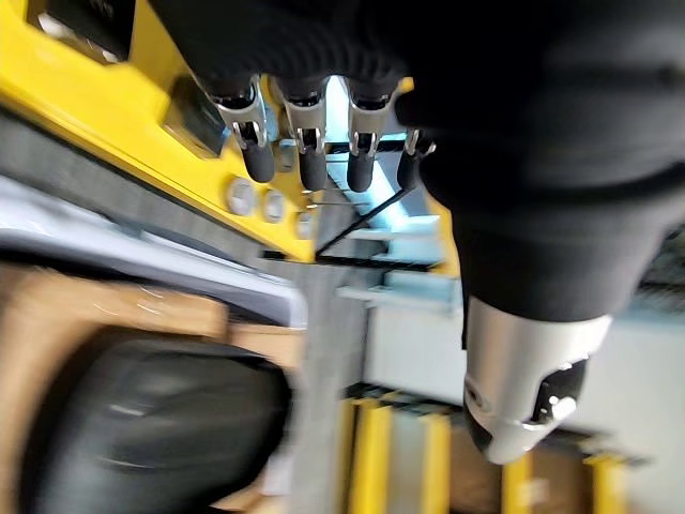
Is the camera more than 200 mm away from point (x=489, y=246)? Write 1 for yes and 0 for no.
0
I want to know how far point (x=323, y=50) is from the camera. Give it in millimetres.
Approx. 66 mm
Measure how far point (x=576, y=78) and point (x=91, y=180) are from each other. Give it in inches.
Approx. 30.5 in
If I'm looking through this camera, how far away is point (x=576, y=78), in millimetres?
Approx. 43 mm
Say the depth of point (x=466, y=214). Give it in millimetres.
Approx. 66 mm
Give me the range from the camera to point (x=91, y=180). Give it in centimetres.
Approx. 60.5 cm
